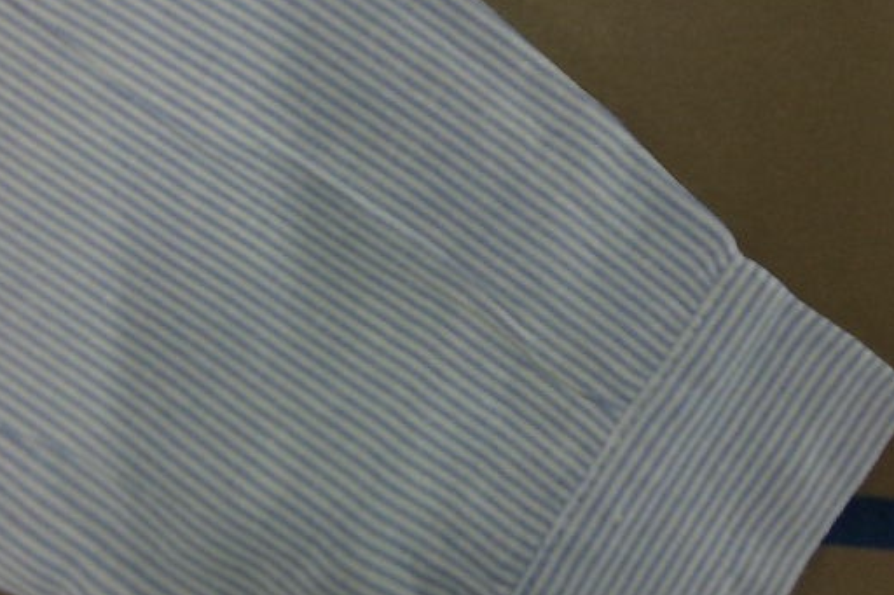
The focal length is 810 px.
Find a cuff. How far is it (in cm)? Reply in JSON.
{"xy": [723, 477], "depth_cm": 14.8}
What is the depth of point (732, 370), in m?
0.148
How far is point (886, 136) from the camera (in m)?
0.147
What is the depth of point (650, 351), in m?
0.148
